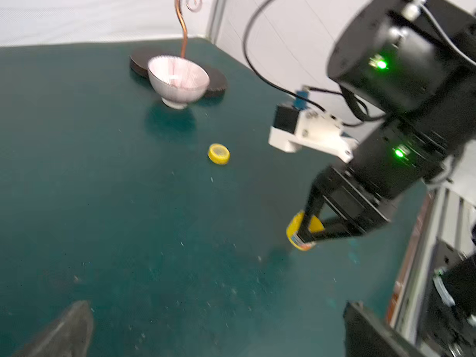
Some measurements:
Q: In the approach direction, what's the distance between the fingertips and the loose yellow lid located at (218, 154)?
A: around 32.2 cm
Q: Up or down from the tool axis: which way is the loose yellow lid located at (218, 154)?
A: down
